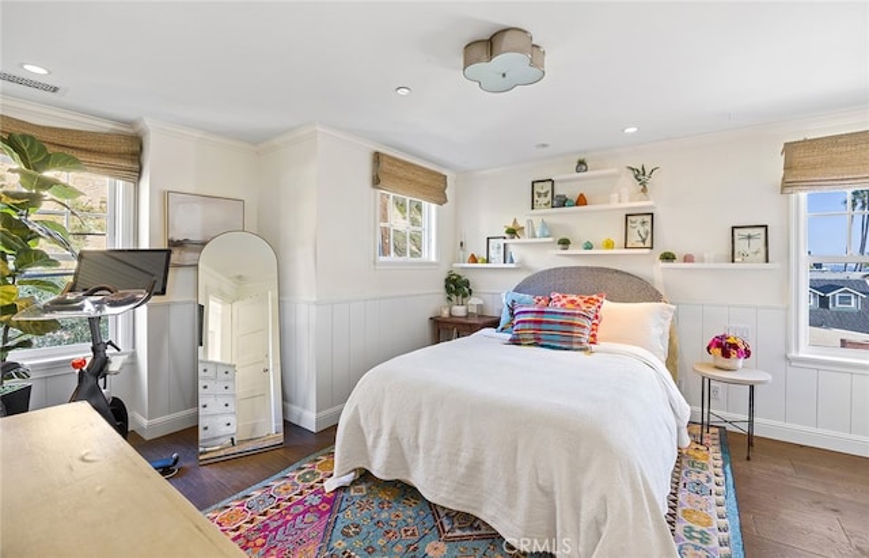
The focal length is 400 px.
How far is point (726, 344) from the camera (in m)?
2.83
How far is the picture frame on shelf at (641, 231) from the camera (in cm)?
352.8
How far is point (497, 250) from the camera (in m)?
4.35
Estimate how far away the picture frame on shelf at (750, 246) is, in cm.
308.2
